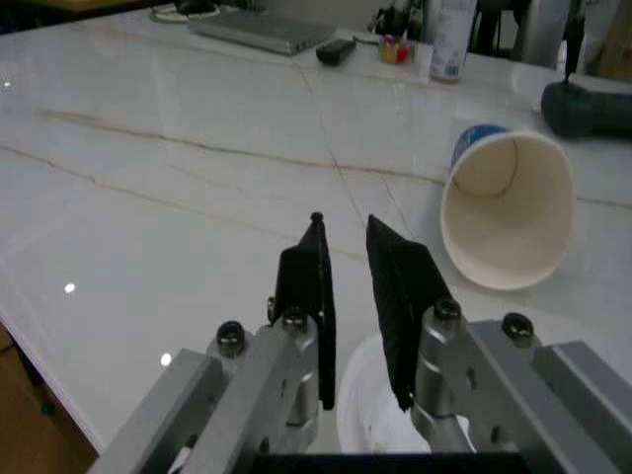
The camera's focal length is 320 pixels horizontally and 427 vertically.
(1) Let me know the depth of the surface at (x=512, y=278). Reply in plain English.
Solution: 27.4 centimeters.
